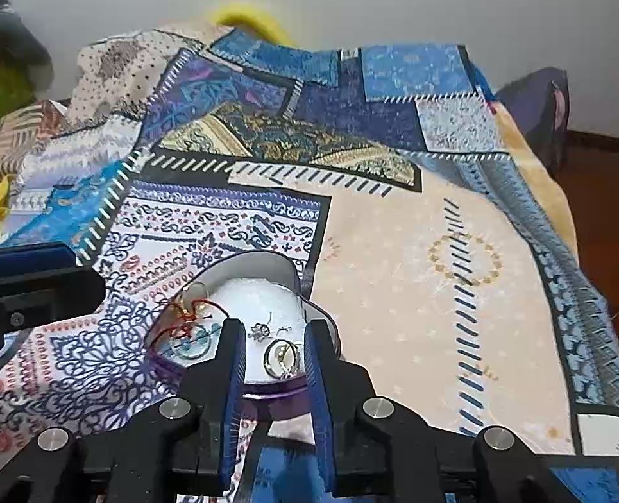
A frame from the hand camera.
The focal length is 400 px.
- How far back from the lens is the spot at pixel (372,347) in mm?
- Around 218 millimetres.
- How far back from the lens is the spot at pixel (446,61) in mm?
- Around 621 millimetres.
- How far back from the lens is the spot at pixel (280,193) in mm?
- Around 306 millimetres.
